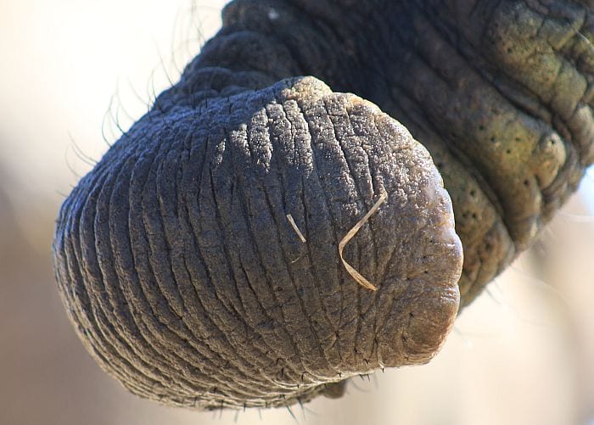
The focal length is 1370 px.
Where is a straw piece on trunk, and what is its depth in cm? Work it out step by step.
Pixel: (351, 236)
Endpoints: (353, 278), (382, 192)
Span in pixels = √((382 − 353)² + (278 − 192)²) = 91 px
Physical span ≈ 3.6 cm
Depth = focal length × physical span ÷ span in pixels = 1370 × 3.6 ÷ 91 = 54.2 cm
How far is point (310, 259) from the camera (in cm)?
54.0
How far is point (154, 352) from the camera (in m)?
0.583
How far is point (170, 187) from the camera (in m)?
0.563
